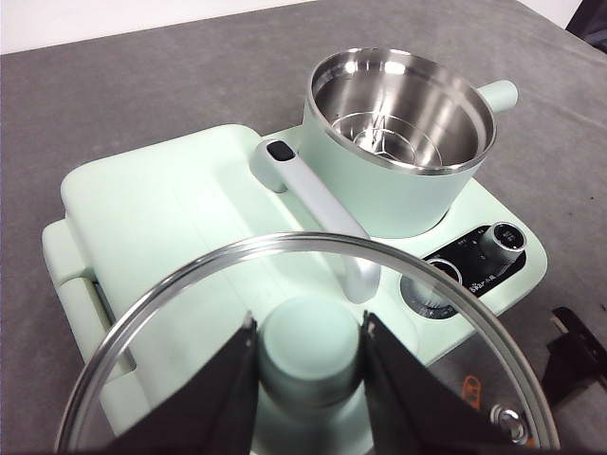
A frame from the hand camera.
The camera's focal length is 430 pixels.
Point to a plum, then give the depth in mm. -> I can't tell, because I don't see any plum.
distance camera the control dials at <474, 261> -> The picture puts the control dials at <474, 261> at a depth of 369 mm.
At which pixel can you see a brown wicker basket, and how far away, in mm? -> I can't find the brown wicker basket in this picture.
